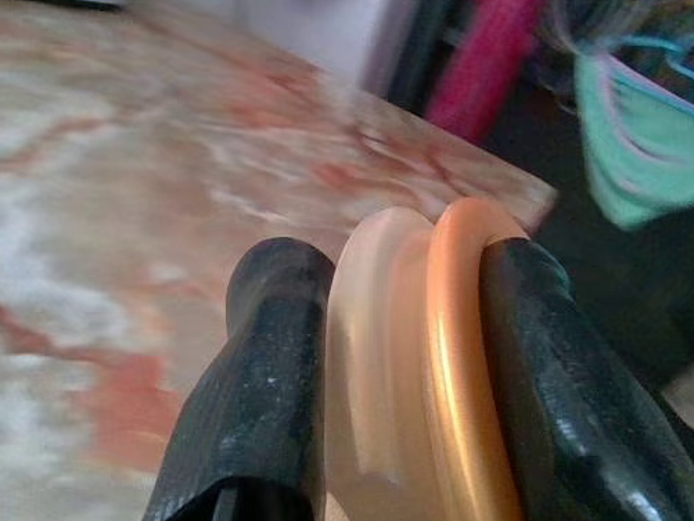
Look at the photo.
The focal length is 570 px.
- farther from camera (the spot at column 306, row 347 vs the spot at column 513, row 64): The spot at column 513, row 64.
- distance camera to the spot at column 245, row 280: 0.10m.
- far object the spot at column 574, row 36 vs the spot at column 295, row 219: The spot at column 574, row 36.
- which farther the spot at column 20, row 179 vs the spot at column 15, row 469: The spot at column 20, row 179.
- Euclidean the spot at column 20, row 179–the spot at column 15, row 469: 0.20m.
